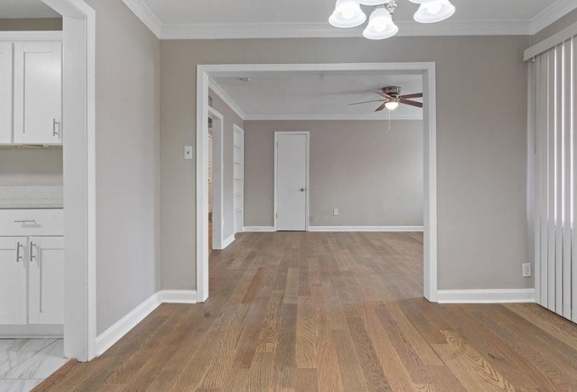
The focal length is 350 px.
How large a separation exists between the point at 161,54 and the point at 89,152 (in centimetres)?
146

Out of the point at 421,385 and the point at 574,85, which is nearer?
the point at 421,385

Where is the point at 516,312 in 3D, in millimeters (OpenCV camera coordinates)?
(1870, 952, 2868)

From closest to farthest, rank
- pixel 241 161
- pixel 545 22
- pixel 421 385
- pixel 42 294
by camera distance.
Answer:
pixel 421 385
pixel 42 294
pixel 545 22
pixel 241 161

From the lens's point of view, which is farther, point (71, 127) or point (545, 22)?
point (545, 22)

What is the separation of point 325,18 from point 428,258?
2.28 m

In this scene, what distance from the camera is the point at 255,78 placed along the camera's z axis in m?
4.59

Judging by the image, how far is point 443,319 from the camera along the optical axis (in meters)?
2.74

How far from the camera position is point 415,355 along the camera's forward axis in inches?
85.4

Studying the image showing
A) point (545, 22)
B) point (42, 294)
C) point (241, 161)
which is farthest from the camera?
point (241, 161)

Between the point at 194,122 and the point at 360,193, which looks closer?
the point at 194,122

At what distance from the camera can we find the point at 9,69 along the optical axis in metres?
2.43

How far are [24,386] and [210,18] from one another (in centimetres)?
283

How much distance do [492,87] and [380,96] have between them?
2824 mm

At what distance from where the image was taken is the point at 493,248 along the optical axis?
10.2 ft

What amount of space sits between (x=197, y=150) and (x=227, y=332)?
1.57 meters

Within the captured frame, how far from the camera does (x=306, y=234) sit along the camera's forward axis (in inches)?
273

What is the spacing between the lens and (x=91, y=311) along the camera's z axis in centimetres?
216

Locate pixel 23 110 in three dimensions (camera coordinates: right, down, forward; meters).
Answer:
(-1.87, -0.61, 2.45)

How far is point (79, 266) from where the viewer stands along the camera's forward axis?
2104 millimetres

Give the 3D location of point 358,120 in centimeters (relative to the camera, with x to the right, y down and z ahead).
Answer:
(147, -159, 721)

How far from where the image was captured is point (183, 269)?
10.4 feet

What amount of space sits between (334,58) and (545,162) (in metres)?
1.99
